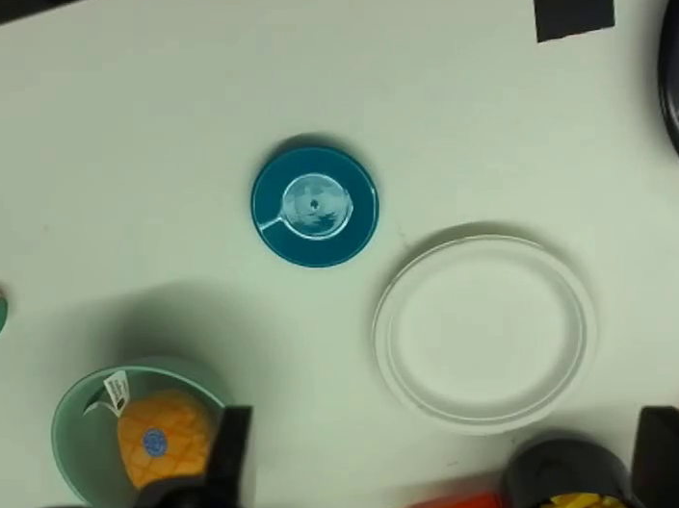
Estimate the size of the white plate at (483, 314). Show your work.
Physical size ≈ 17.3 cm
Edge pixels: (397, 276), (571, 389)
Apparent size = √((571 − 397)² + (389 − 276)²) = 207 px
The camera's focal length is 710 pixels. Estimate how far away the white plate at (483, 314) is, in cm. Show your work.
Depth = focal length × physical size / apparent size = 710 × 17.3 / 207 = 59.3 cm
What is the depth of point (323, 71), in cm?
50.6
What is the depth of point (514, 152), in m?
0.514
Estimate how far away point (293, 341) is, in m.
0.606
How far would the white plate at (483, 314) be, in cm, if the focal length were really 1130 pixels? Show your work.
Depth = focal length × physical size / apparent size = 1130 × 17.3 / 207 = 94.4 cm
